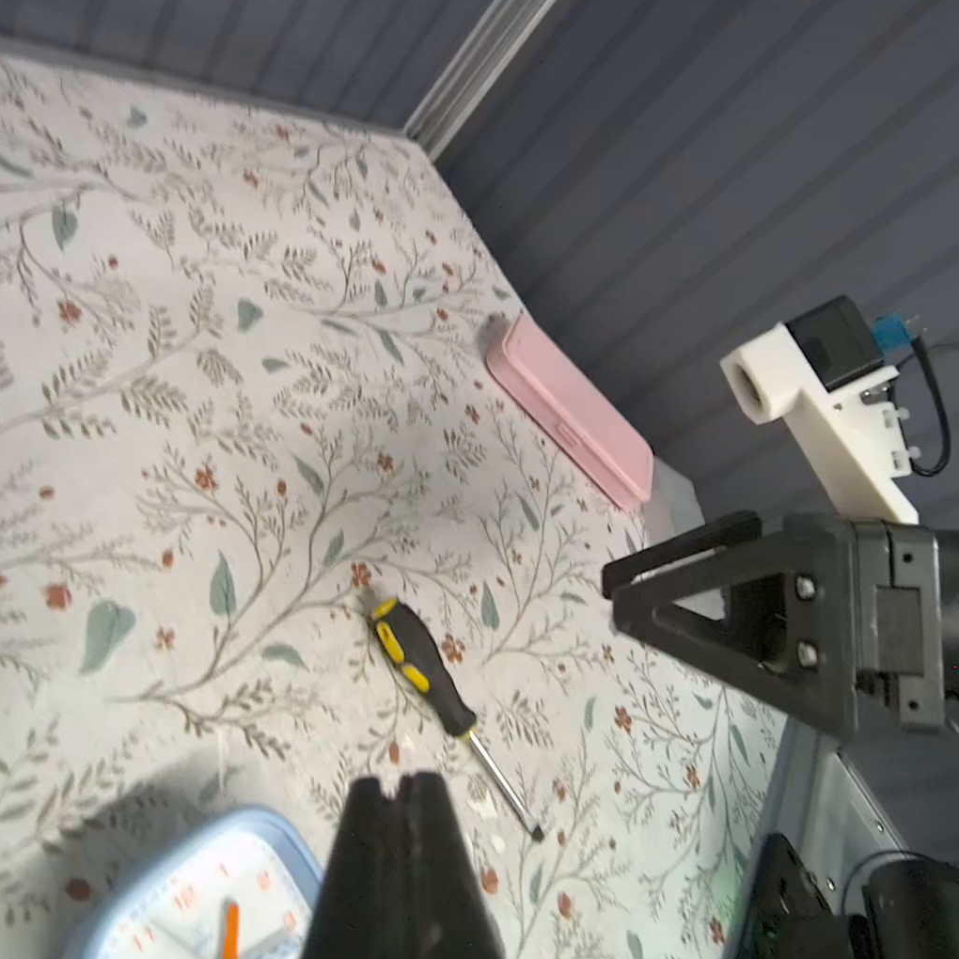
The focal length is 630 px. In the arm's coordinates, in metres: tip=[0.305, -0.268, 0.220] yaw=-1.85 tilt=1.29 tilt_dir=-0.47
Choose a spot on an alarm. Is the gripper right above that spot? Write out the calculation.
Alarm: pixel (170, 920)
Spot straight below the gripper: (102, 955)
Gap right in the image ≈ 0.021 m
Gap up in the image ≈ 0.011 m
Image right, in the arm's axes = (cos(yaw), sin(yaw)) = (cos(-1.85), sin(-1.85)) = (-0.276, -0.961)
Image up, in the arm's axes = (-sin(yaw), cos(yaw)) = (0.961, -0.276)
Move = gap right × image right + gap up × image up = 0.021 × (-0.276, -0.961) + 0.011 × (0.961, -0.276) = (0.005, -0.023) m
New position = tip + move = (0.305, -0.268) + (0.005, -0.023) = (0.310, -0.291) m
Length of the move = √(0.005² + (-0.023)²) = 0.024 m
Lined up (within 0.02 m)? 0.024 ≥ 0.02, so no
